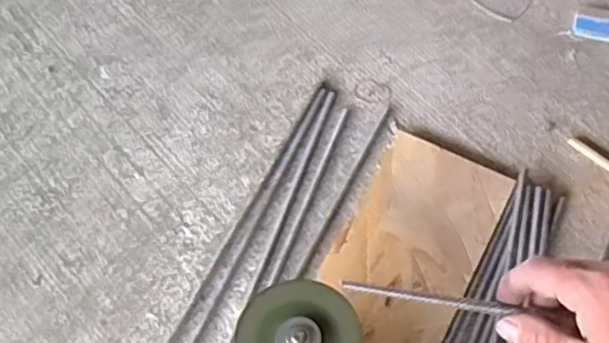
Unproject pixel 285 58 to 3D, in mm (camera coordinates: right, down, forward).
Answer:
(-18, -107, 605)

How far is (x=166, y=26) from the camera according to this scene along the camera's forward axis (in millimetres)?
626

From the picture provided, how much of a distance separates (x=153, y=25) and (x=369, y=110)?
0.230 meters

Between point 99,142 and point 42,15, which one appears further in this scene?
point 42,15

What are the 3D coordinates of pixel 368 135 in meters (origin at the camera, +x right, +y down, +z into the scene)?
(0.058, -0.032, 0.571)

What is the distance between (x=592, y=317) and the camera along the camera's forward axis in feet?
1.086

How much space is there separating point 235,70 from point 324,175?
0.446 ft

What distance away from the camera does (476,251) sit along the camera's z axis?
0.515 metres

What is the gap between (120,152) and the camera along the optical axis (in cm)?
57.7

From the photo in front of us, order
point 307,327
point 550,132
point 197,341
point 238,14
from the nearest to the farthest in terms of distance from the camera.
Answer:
point 307,327 < point 197,341 < point 550,132 < point 238,14

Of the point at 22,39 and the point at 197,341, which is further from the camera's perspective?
the point at 22,39

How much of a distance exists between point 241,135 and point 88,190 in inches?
5.72

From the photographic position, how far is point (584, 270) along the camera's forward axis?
342mm

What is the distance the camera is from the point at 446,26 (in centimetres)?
61.1

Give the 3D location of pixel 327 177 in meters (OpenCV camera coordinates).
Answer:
(0.020, 0.006, 0.557)

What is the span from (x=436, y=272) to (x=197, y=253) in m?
0.200

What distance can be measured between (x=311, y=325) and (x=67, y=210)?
10.62 inches

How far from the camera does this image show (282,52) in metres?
0.608

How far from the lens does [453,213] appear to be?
52.5cm

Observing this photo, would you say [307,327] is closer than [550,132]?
Yes

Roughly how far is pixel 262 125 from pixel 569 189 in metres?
0.274

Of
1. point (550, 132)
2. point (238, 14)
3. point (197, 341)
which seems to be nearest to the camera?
point (197, 341)

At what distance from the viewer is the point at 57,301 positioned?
0.525 meters
